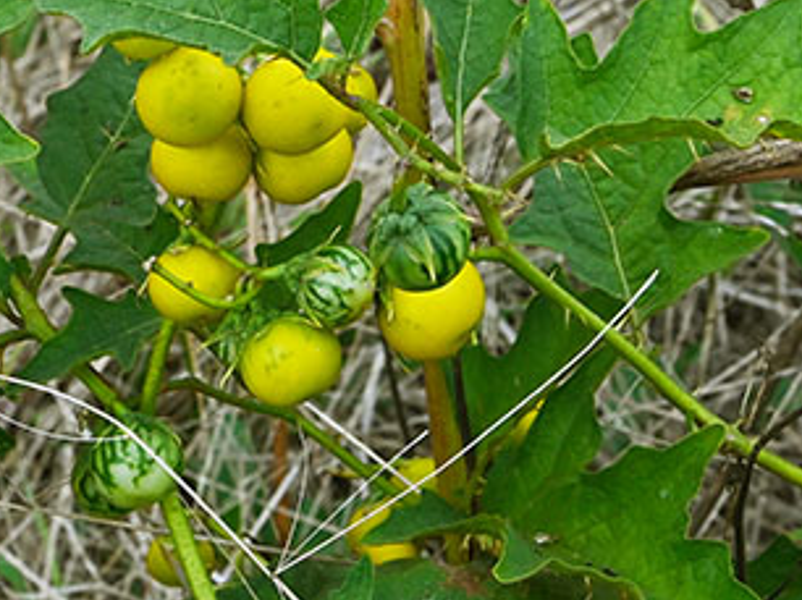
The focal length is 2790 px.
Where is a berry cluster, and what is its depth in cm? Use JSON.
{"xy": [292, 168], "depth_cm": 40.0}
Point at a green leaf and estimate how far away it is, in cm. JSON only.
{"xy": [701, 82], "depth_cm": 37.9}
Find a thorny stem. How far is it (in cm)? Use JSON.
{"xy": [737, 436], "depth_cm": 41.6}
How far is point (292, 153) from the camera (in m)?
0.395
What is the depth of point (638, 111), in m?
0.381
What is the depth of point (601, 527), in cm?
39.9
